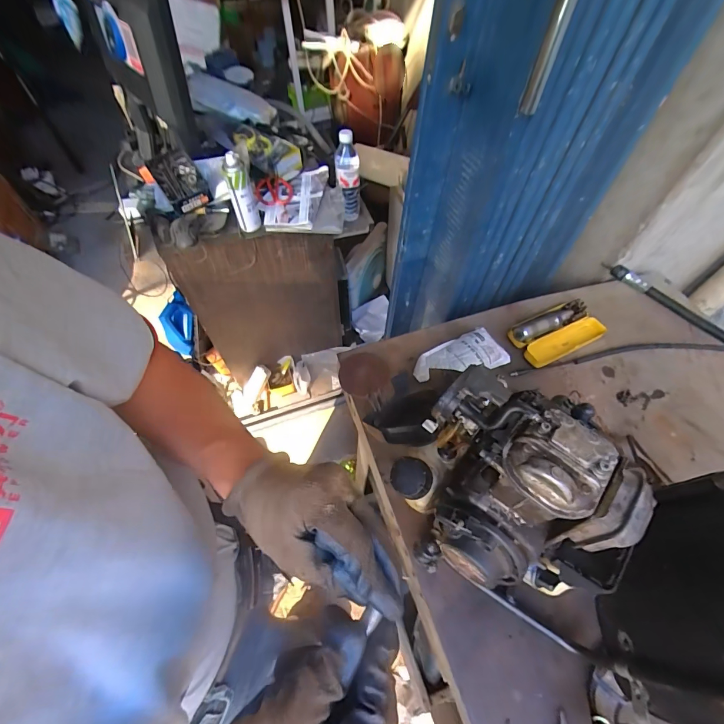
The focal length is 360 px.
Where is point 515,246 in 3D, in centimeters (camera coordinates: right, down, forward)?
(32.8, -24.5, 76.5)

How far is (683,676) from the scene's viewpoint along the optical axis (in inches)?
13.07

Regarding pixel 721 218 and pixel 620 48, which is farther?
pixel 721 218

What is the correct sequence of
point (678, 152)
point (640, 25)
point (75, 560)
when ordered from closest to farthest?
point (75, 560) → point (640, 25) → point (678, 152)

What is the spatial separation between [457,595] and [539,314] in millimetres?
535

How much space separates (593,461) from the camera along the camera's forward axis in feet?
0.98

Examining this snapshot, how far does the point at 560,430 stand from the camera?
0.31 meters

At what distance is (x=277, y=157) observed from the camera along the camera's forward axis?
99.2 centimetres

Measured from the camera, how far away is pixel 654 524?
436 mm

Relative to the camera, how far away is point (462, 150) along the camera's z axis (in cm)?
65.6

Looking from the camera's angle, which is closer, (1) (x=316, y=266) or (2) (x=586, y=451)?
(2) (x=586, y=451)

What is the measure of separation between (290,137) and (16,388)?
3.855 feet

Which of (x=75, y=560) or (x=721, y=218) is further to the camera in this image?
(x=721, y=218)

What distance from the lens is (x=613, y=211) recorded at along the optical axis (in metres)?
0.84

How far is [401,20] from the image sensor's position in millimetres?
1522

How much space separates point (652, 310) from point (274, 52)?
2.59 metres

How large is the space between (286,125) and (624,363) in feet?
3.80

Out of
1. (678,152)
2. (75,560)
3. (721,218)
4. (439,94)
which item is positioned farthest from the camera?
(721,218)

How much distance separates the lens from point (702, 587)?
360mm

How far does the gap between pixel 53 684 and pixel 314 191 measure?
96.5 centimetres

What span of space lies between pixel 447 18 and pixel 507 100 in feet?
0.47

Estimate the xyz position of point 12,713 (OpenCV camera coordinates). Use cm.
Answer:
(-18.4, 18.5, 18.9)

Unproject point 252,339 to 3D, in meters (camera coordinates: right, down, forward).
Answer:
(-0.398, -0.080, 1.302)
